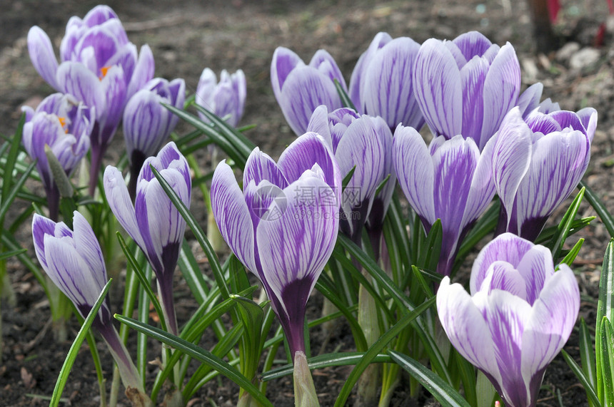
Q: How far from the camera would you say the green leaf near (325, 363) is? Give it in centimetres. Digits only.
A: 41.8
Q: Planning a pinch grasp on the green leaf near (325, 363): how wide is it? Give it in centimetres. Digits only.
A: 0.5
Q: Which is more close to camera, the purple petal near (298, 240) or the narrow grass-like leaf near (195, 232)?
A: purple petal
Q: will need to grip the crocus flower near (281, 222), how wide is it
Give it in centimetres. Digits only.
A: 4.6
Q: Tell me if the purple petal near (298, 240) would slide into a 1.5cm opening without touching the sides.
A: no
